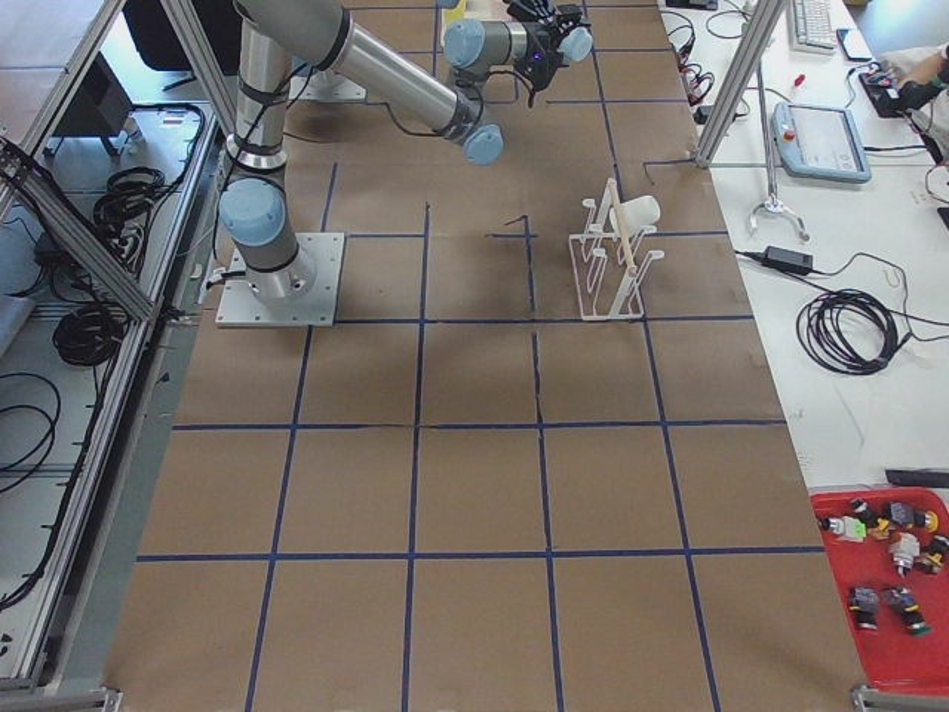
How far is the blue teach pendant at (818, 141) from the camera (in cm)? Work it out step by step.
Real size ~ 24.6 cm
Endpoints: (772, 136), (865, 146)
Apparent size = sqrt((865 - 772)**2 + (146 - 136)**2) = 94 px
Focal length ~ 550 px
Depth = focal length * real size / apparent size = 550 * 24.6 / 94 = 143.9 cm
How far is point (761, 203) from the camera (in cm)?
142.6
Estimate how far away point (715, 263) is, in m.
1.25
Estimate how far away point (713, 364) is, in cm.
111.9
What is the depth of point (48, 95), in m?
1.53
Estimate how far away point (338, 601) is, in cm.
91.1
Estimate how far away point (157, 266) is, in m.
2.08
